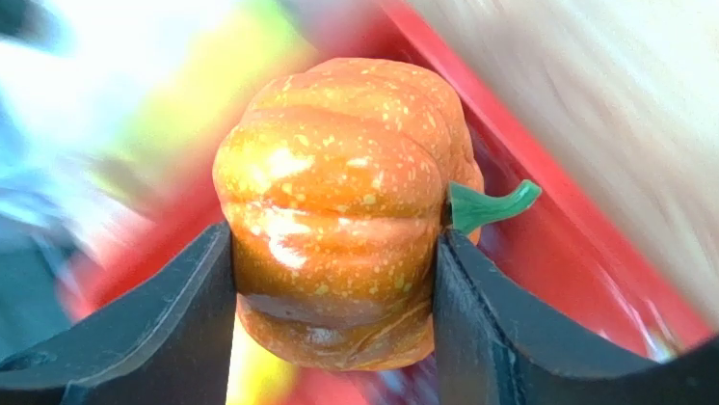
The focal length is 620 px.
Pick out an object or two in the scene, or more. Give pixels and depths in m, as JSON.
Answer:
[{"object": "small orange pumpkin", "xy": [344, 207], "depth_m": 0.122}]

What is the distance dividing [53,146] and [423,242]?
474 millimetres

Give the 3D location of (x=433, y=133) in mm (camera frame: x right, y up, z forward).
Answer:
(16, 16, 141)

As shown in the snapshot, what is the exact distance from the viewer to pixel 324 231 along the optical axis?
12.3 centimetres

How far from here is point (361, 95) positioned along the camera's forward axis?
0.144 metres

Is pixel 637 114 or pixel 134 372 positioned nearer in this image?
pixel 134 372

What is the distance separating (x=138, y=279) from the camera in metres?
0.432

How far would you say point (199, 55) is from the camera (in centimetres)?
47.4

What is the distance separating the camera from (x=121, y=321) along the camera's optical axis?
89mm

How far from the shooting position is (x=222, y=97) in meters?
0.466

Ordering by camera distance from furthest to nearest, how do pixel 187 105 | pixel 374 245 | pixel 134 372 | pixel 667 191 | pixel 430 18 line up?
1. pixel 187 105
2. pixel 430 18
3. pixel 667 191
4. pixel 374 245
5. pixel 134 372

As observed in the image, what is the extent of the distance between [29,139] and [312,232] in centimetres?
49.0

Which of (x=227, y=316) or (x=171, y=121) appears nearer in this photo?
(x=227, y=316)

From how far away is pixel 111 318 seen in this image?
0.090 m

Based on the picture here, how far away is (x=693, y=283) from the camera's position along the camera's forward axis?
36.6cm

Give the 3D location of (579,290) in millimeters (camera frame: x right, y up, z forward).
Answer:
(131, -52, 381)

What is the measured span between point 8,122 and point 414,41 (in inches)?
15.47

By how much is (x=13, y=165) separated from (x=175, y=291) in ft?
1.668
